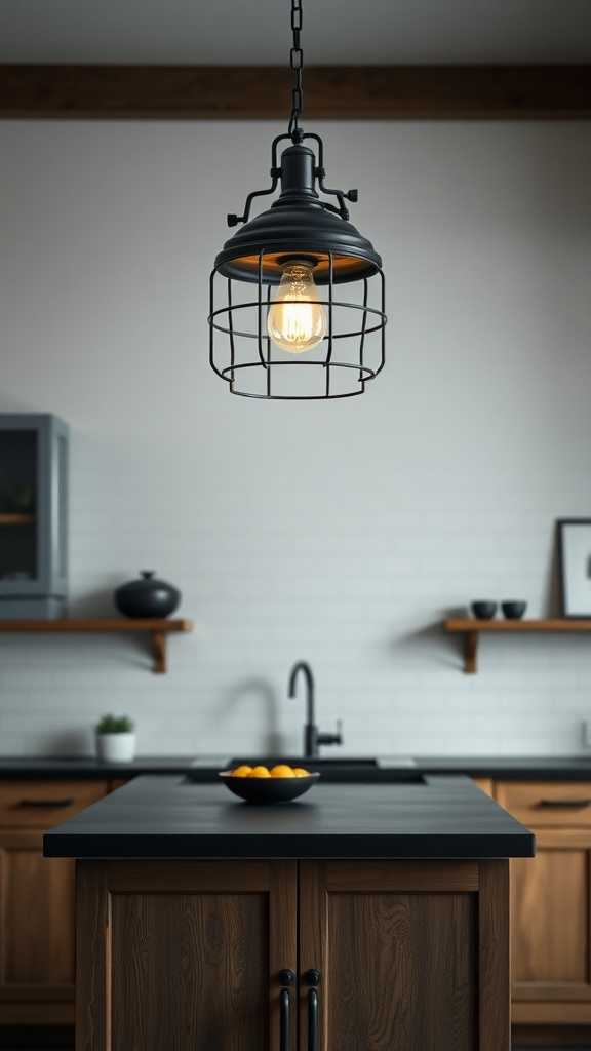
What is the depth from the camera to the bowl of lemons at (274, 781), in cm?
296.5
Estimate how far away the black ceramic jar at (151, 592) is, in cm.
455.9
